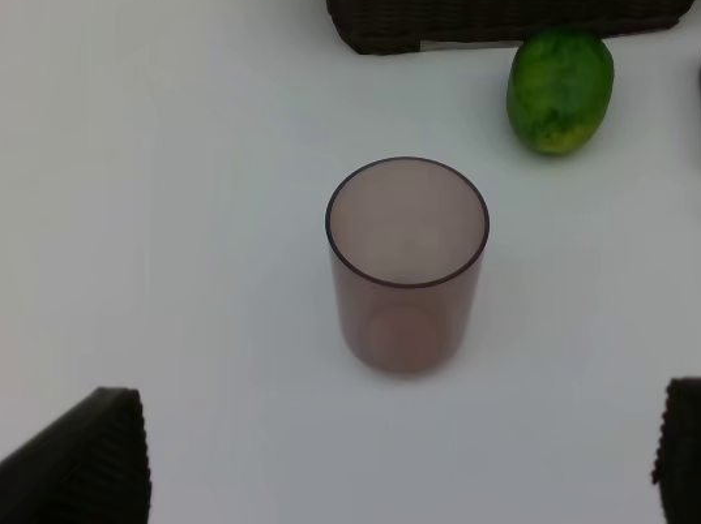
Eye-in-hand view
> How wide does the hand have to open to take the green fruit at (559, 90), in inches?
2.3 in
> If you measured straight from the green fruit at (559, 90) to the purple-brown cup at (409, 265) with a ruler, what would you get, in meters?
0.141 m
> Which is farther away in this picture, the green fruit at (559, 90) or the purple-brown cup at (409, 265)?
the green fruit
